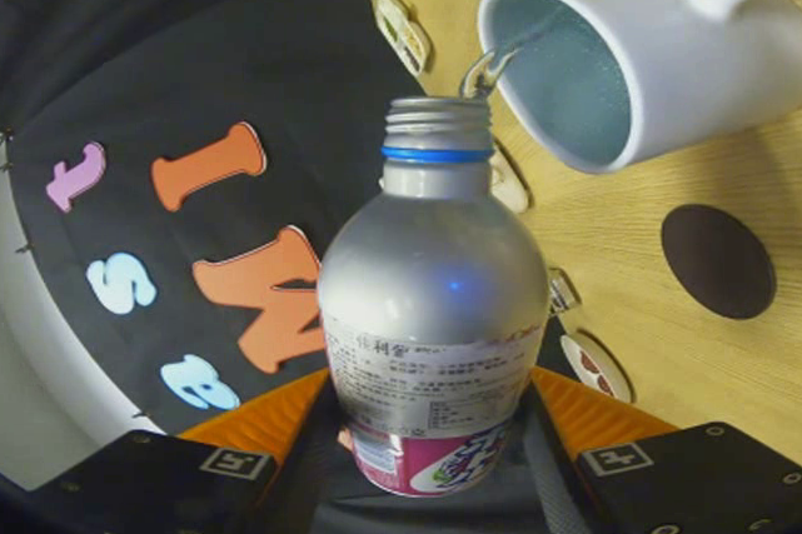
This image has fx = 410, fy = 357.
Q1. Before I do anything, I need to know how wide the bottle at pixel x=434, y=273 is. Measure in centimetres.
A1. ~5.9 centimetres

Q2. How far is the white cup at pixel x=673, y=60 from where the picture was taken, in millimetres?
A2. ~89 millimetres

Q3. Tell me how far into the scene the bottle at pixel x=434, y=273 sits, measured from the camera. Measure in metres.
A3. ~0.092 metres

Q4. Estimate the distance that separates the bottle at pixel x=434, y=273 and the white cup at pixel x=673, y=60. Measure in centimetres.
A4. ~9.5 centimetres

